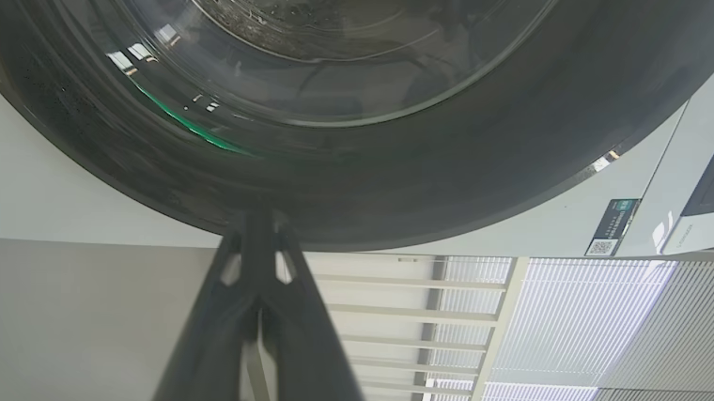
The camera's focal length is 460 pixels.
Determine the additional camera distance of the point at <62, 178> over the point at <288, 87>. Answer in cm. A rough figure will do.

Around 5 centimeters deeper.

How far into the scene is the point at <446, 200>, counting from the camera, in cm? A rough figure will do.

Somewhere near 33 centimeters.

In three-dimensional space, how far apart are the point at <495, 178> and the point at <62, 178>, in cm? A rough figure will do.

About 35 centimeters.

How far is the point at <164, 188> from where the picture was taken, in cm? A rough figure will do.

The camera is 32 centimeters from the point at <164, 188>.

Compute the depth of the point at <495, 178> in camera coordinates. Answer in cm. A rough figure will do.

Roughly 32 centimeters from the viewpoint.

Quick one: depth of the point at <29, 349>, in cm? A rough figure will do.

Roughly 59 centimeters.

Depth estimate for the point at <430, 49>, please. Answer in cm. A rough figure will do.

Somewhere near 32 centimeters.

